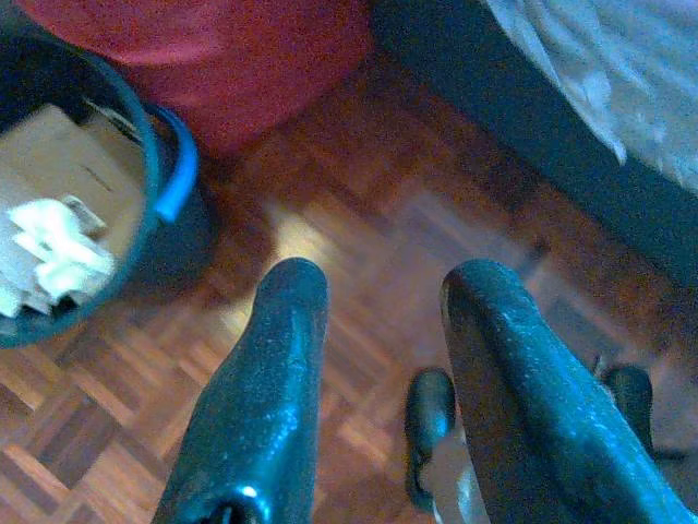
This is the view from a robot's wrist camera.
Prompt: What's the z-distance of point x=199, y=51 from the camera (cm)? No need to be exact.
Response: 42 cm.

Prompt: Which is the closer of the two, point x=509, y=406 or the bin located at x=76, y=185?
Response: Point x=509, y=406.

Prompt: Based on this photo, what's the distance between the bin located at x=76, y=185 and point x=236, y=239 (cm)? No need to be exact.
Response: 23 cm.

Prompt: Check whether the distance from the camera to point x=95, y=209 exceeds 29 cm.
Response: Yes.

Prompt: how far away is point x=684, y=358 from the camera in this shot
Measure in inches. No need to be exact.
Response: 25 in.

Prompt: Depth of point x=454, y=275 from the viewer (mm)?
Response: 97 mm.

